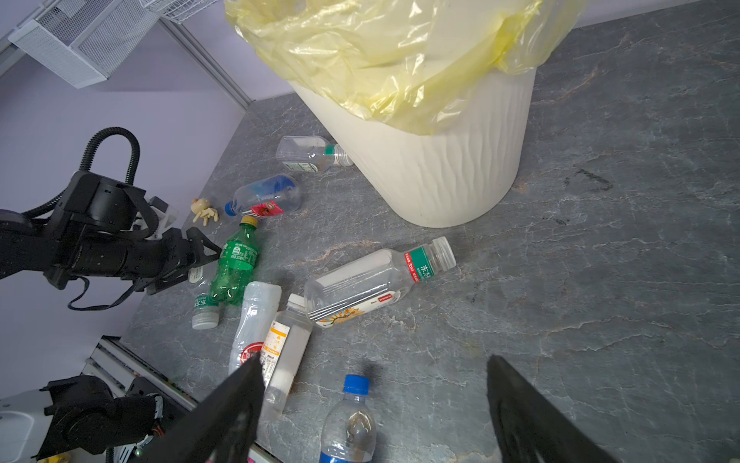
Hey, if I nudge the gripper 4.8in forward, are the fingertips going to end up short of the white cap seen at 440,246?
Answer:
yes
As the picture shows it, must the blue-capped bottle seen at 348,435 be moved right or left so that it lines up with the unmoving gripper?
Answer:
right
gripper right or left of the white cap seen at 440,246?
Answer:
left
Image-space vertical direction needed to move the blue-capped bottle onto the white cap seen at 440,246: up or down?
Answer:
up
